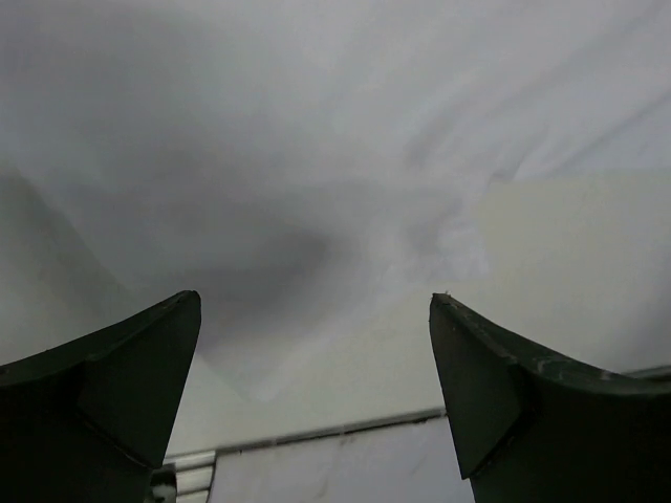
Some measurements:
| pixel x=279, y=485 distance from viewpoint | 0.311 m. |
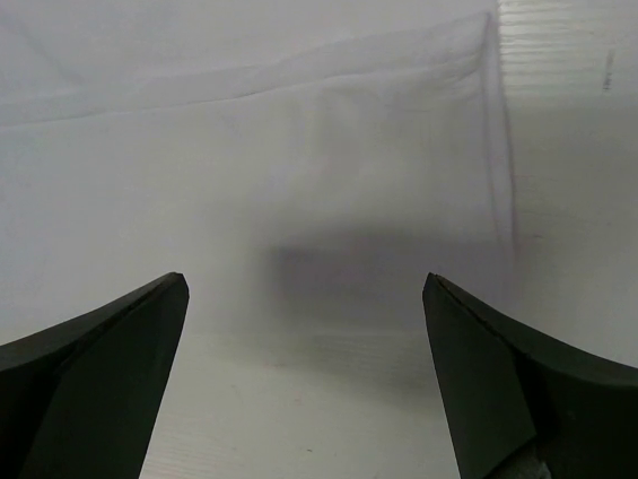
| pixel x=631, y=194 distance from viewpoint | 0.158 m. |
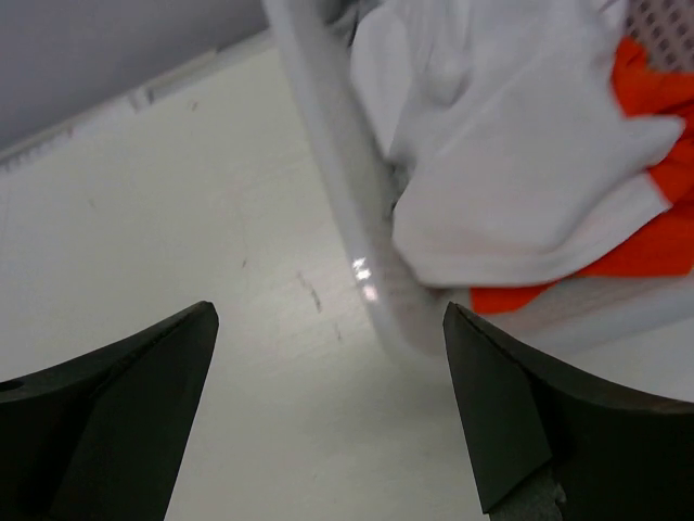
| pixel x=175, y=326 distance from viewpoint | 0.116 m. |
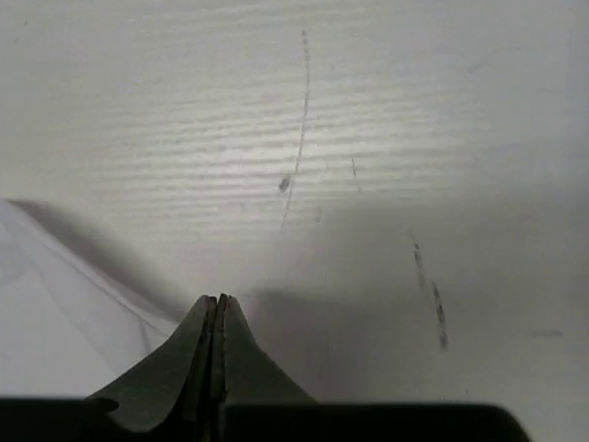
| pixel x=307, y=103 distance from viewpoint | 0.181 m. |
